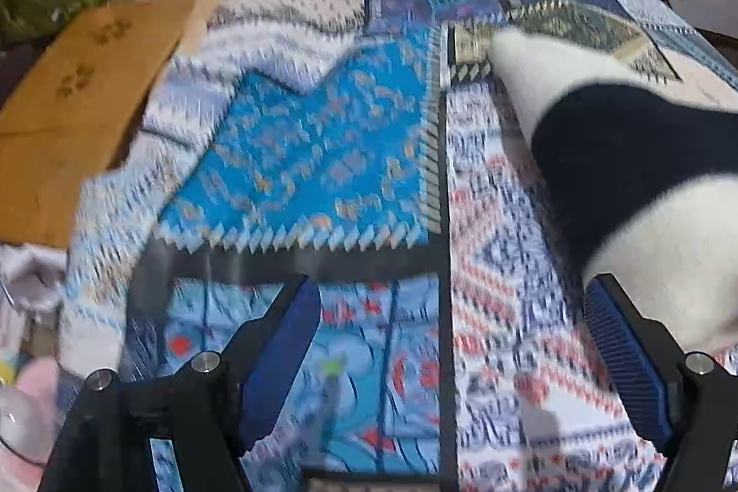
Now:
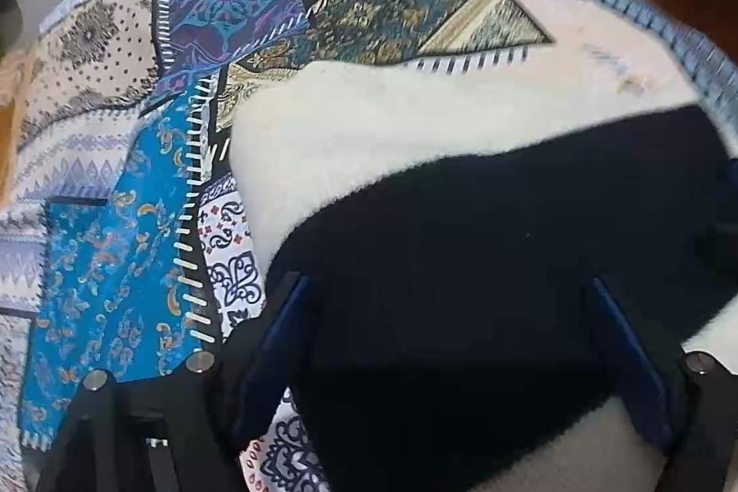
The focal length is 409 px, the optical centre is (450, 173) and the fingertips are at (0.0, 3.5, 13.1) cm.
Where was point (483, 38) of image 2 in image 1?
[640, 64]
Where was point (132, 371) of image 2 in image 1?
[350, 189]
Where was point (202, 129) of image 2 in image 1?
[441, 54]
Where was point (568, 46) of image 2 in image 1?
[690, 86]
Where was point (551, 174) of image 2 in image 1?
[690, 122]
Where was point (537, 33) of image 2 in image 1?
[672, 73]
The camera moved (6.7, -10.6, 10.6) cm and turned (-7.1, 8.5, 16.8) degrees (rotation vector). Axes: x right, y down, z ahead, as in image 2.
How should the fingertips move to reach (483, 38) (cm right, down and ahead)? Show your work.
Same point in image 1: (640, 64)
Lens distortion: too large to triangulate
Depth ≈ 26.4 cm
Right of the camera ≈ 2.2 cm
Down from the camera ≈ -9.1 cm
Offset = (right, down, depth) − fingertips = (2.2, -9.1, 26.4) − (0.0, 3.5, 13.1) = (2.2, -12.6, 13.3) cm
Between the fingers? no
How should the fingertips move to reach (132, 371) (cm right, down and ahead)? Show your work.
Same point in image 1: (350, 189)
Lens distortion: too large to triangulate
Depth ≈ 15.3 cm
Right of the camera ≈ -17.5 cm
Down from the camera ≈ 10.9 cm
Offset = (right, down, depth) − fingertips = (-17.5, 10.9, 15.3) − (0.0, 3.5, 13.1) = (-17.5, 7.4, 2.2) cm
Between the fingers? no
